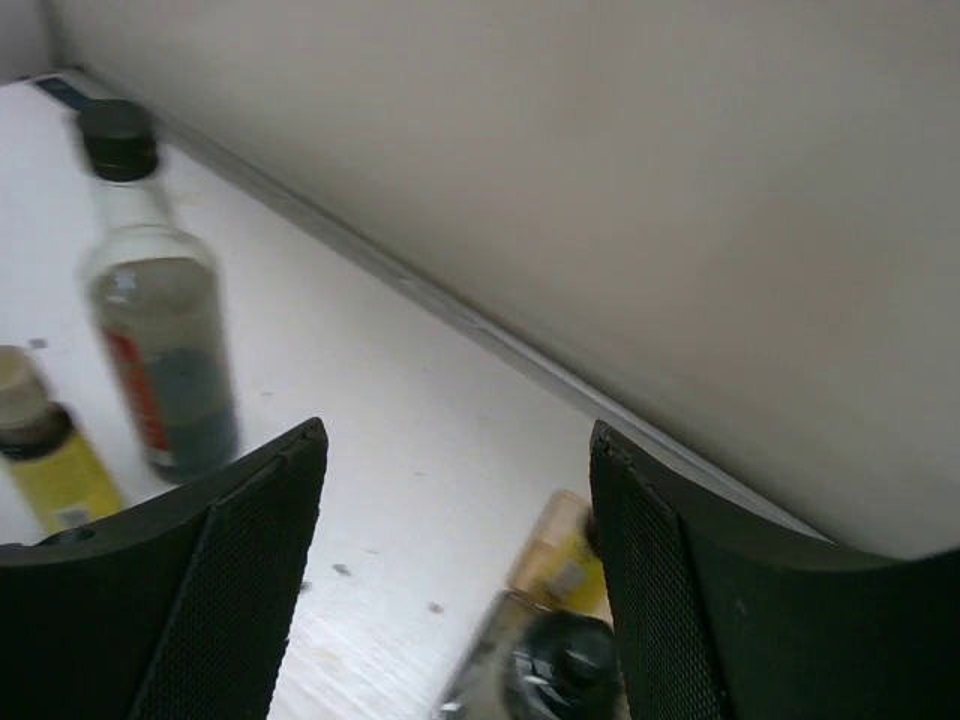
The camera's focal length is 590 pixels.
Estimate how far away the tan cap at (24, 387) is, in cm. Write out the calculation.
Actual size ≈ 3.3 cm
Edges: (24, 353), (24, 423)
Size in pixels = 423 - 353 = 70 px
Depth = focal length * actual size / size in pixels = 590 * 3.3 / 70 = 27.8 cm
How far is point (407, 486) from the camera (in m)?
0.437
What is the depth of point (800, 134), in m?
0.355
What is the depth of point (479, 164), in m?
0.492
